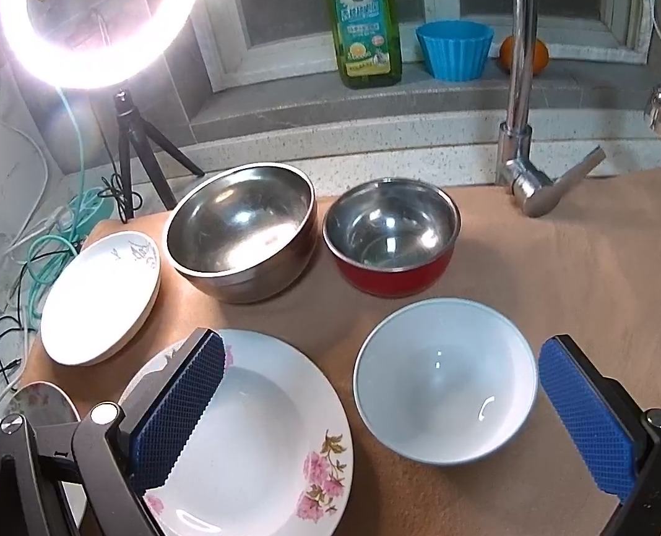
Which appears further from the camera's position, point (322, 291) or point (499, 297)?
point (322, 291)

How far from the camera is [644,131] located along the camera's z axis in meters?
0.42

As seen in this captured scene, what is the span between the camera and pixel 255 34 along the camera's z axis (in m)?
0.54

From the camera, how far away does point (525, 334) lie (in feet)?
0.88

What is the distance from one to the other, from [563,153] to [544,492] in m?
0.45

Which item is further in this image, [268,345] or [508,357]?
[268,345]

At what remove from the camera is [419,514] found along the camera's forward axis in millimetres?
206

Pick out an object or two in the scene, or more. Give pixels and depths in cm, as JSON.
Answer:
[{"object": "flower plate", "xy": [254, 459], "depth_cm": 24.9}, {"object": "soap bottle", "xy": [362, 2], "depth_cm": 38.5}, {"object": "faucet", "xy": [522, 61], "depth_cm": 27.3}, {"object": "small white bowl", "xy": [444, 379], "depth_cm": 24.2}, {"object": "tan cloth", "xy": [625, 280], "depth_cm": 26.6}]

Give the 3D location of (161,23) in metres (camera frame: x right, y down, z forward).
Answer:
(-0.203, -0.267, 0.338)

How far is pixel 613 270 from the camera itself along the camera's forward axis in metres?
0.28

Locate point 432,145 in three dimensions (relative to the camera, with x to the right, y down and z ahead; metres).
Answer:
(0.142, -0.172, 0.502)

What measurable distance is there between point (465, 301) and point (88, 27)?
52.2 centimetres

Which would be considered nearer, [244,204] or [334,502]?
[334,502]

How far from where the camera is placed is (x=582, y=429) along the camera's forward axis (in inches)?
2.89

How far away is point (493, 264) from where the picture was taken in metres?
0.32

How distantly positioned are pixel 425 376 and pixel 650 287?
0.23m

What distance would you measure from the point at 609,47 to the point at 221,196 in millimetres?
653

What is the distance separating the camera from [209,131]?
540 mm
